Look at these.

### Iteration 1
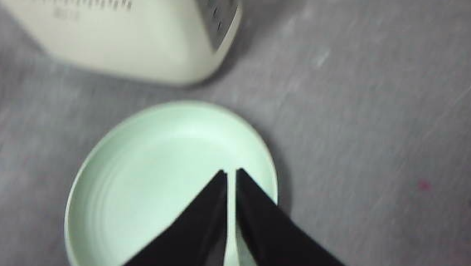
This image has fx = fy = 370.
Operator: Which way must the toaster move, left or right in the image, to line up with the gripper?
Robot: Right.
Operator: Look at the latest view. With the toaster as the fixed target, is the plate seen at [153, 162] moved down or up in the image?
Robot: Up.

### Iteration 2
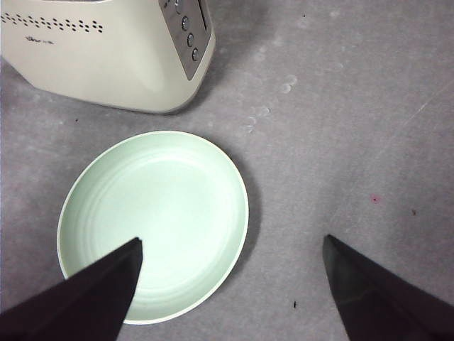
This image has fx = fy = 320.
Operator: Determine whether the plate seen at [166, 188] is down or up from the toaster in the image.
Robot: Down.
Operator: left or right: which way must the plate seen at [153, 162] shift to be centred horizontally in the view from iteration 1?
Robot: Right.
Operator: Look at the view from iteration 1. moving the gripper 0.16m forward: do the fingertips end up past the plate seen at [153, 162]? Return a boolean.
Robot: False
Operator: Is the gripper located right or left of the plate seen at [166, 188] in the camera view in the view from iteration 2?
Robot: Right.
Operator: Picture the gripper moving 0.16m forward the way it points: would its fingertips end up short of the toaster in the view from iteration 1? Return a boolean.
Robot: True
